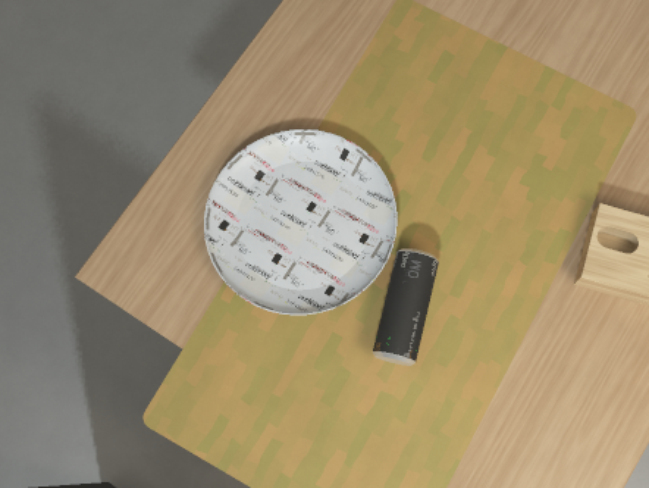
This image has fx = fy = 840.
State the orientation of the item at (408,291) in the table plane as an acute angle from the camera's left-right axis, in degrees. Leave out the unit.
75
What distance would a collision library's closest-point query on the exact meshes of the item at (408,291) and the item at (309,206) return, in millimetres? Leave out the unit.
7
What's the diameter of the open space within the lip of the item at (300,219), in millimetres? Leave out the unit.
237
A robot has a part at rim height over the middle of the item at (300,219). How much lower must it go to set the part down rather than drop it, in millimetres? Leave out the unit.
21
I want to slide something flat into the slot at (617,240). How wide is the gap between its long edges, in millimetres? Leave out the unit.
27
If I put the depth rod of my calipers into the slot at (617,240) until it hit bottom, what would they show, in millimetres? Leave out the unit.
30
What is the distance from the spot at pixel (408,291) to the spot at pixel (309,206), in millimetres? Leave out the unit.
182
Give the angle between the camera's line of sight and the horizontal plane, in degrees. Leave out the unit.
75
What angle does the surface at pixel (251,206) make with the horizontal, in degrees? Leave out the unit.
0
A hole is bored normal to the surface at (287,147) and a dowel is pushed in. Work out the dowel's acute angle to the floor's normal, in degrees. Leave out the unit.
27
